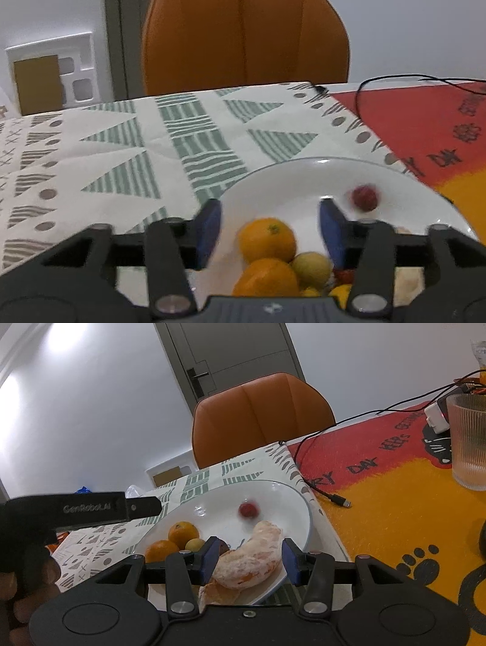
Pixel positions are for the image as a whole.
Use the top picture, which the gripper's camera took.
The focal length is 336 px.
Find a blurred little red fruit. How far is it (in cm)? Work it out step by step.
Position in the image: (365, 197)
Edges: (350, 202), (379, 194)
Span in pixels = √((379 - 350)² + (202 - 194)²) = 30 px
Actual span ≈ 2.6 cm
Depth = focal length · actual span / span in pixels = 336 · 2.6 / 30 = 29.1 cm
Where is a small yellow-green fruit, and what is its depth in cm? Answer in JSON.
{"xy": [311, 269], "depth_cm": 20.1}
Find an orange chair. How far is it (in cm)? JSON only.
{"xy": [243, 29], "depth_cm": 73.0}
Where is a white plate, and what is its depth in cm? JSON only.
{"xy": [297, 186], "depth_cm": 27.3}
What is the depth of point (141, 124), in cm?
37.7
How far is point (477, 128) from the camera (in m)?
0.46
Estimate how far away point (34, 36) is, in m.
1.25
